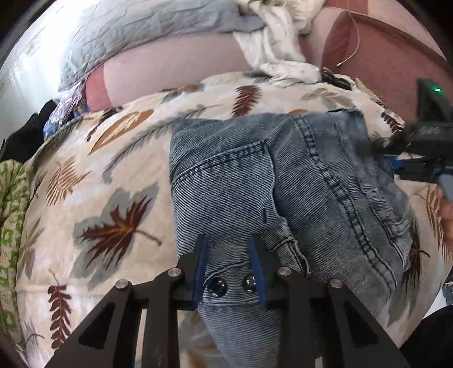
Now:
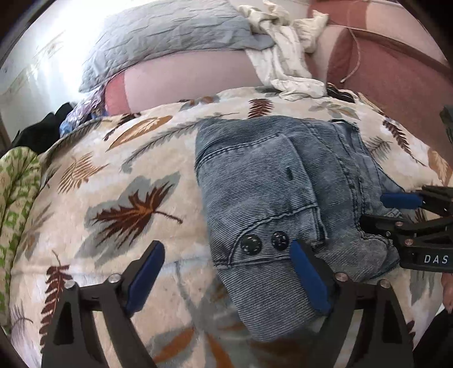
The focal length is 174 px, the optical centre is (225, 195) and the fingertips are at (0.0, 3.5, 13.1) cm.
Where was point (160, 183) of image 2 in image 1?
[138, 196]
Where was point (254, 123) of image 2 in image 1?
[232, 128]
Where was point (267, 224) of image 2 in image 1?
[239, 267]
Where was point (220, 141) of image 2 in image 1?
[194, 154]
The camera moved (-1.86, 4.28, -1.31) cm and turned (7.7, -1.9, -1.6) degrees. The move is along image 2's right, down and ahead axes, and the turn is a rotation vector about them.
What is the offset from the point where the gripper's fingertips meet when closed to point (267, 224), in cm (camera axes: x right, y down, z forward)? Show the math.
Match in image 1: (239, 267)
Lens distortion: small
Without the rotation = (239, 267) rotated by (-7.7, 1.9, 1.6) degrees = (243, 297)
Shift in y = 297 - 224 = 73 px
Pixels from centre = 297 - 195 = 102 px
Depth = (focal length * move down - pixels from centre * move ahead) / shift = (174 * 4.28 - 102 * (-1.31)) / 73 = (744.72 - (-133.62)) / 73 = 878.34 / 73 = 12.0 cm
Right of the camera = (x - centre x) * depth / focal length = (267 - 225) * 12.0 / 174 = 2.9 cm
Down from the camera = (y - centre y) * depth / focal length = (224 - 195) * 12.0 / 174 = 2.0 cm
Offset = (right, down, depth) - fingertips = (2.9, 2.0, 12.0) - (0.0, 3.5, 13.1) = (2.9, -1.5, -1.1) cm
Would the fingertips close on that exact spot? maybe
